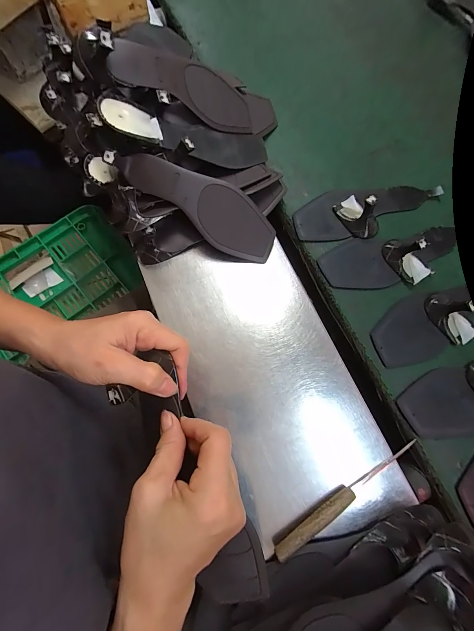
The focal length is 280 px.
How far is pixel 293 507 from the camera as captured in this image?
307 mm

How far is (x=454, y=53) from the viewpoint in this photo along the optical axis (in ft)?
1.899

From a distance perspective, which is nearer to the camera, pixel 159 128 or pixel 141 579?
pixel 141 579

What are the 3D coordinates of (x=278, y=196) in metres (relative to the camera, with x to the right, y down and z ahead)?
(0.064, -0.183, 0.429)

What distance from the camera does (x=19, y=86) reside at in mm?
644

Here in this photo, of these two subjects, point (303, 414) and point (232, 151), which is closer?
point (303, 414)

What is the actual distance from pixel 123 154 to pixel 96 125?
0.053 meters

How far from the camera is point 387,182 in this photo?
0.464 metres

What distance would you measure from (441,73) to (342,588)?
0.855 meters

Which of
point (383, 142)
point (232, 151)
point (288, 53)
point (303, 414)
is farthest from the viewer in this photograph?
point (288, 53)

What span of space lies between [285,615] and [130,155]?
20.48 inches

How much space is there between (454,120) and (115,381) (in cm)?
70.8

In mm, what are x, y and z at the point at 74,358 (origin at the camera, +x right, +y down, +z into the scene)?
(-124, 33, 215)

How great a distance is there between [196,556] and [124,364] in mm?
136

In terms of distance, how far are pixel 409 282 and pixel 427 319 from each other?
0.190 feet

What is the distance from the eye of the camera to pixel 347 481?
31.7 centimetres

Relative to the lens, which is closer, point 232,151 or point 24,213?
point 232,151

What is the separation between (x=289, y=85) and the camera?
53.0 centimetres

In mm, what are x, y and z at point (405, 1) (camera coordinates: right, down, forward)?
(374, -698, 624)

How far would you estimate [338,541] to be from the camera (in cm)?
29.2

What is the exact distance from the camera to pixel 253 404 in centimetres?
33.8

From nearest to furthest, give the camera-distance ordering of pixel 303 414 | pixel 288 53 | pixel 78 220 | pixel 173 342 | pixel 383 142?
pixel 173 342 → pixel 303 414 → pixel 383 142 → pixel 288 53 → pixel 78 220

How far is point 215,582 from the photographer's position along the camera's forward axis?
0.842ft
